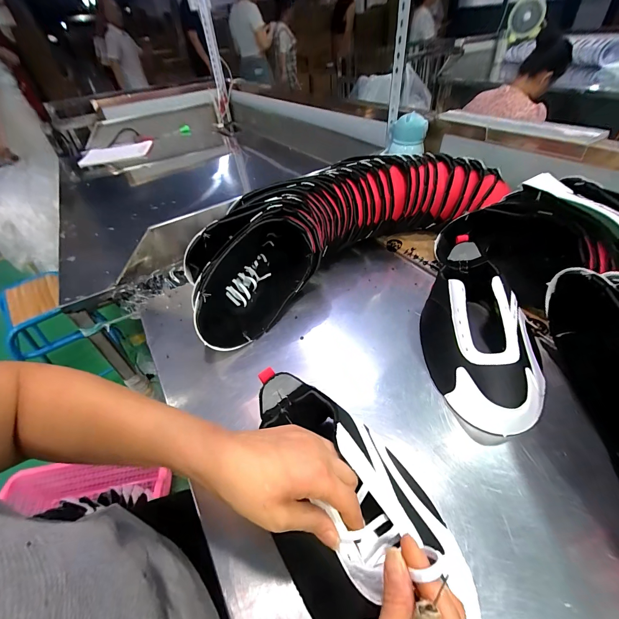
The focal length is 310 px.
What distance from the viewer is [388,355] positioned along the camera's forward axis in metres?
0.450

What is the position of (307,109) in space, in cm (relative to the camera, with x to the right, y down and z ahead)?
(-0.7, -70.9, 109.7)

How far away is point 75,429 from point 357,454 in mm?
236

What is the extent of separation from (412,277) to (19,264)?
6.989ft

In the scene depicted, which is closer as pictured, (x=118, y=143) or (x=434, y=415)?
(x=434, y=415)

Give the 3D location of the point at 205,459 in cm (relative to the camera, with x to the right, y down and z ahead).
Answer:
(-7.7, 11.2, 23.2)

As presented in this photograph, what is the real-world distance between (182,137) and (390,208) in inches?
63.35

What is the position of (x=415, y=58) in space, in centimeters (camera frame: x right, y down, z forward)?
(77.0, -181.7, 224.1)

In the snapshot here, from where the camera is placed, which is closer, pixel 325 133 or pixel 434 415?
pixel 434 415

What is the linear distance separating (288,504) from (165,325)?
0.417 metres

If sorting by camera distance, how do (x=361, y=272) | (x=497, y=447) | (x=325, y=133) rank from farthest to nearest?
(x=325, y=133) > (x=361, y=272) > (x=497, y=447)

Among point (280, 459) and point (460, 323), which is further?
point (460, 323)

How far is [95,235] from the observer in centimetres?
80.1

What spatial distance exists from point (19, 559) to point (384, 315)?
0.458 metres

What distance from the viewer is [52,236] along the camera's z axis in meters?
1.601

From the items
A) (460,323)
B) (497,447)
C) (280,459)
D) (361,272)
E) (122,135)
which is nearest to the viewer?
(280,459)

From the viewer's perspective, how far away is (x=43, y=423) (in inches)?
9.83

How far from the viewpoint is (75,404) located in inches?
10.08

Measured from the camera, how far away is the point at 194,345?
48.3 cm

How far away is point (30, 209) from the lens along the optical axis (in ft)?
5.308

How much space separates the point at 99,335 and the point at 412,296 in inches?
25.41

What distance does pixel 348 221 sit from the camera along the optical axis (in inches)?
23.57

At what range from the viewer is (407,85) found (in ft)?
6.120
